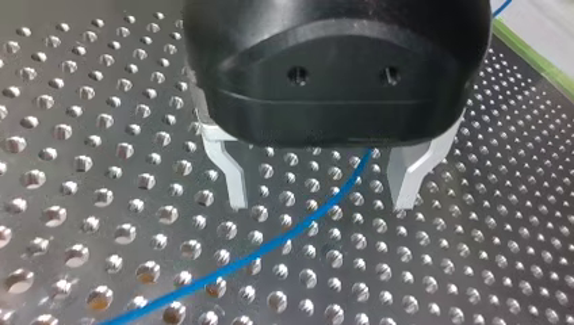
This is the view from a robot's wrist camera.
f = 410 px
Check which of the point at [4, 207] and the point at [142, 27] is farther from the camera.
The point at [142, 27] is the more distant one.
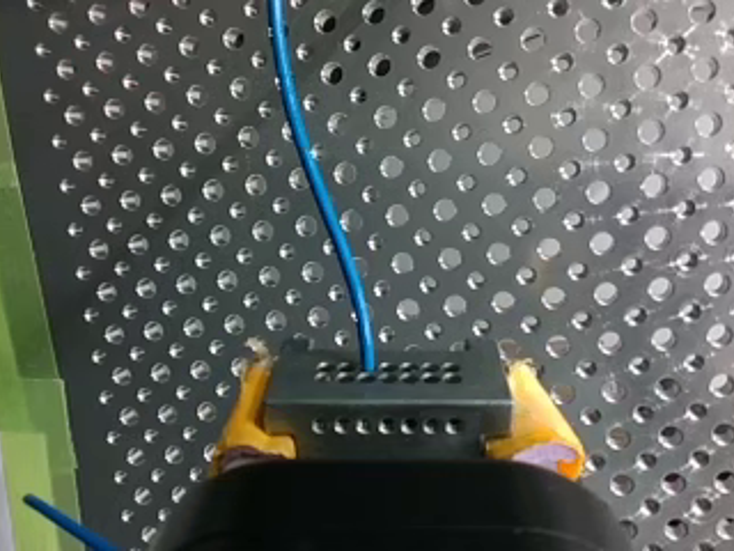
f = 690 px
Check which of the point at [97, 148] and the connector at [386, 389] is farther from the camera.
The point at [97, 148] is the more distant one.
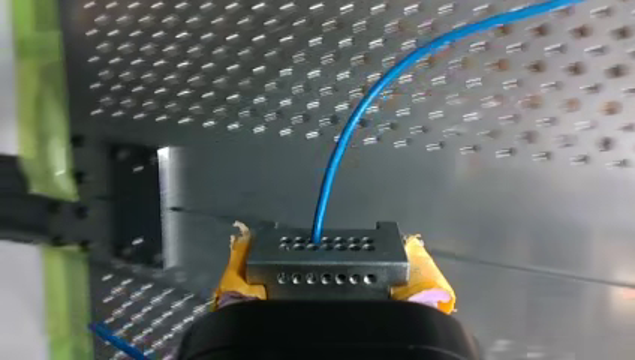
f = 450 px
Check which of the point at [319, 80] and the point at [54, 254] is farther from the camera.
The point at [54, 254] is the more distant one.
